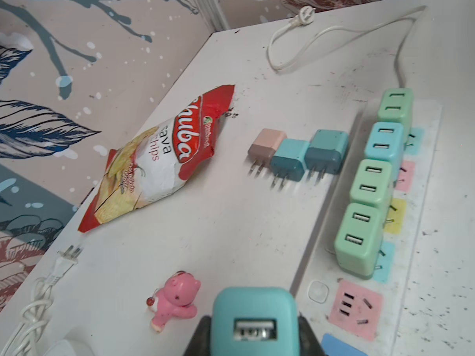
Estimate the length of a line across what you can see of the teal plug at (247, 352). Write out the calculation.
Actual size: about 2.5 cm
Edges: (210, 352), (299, 353)
Size in pixels = sqrt((299 - 210)^2 + (353 - 352)^2) = 89 px
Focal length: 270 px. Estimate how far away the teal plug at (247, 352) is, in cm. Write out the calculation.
Depth = focal length * actual size / size in pixels = 270 * 2.5 / 89 = 7.6 cm
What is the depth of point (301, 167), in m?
0.33
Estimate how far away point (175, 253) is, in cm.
35.0
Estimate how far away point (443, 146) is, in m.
0.29
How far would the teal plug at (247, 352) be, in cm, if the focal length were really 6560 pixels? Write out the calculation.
Depth = focal length * actual size / size in pixels = 6560 * 2.5 / 89 = 184.3 cm
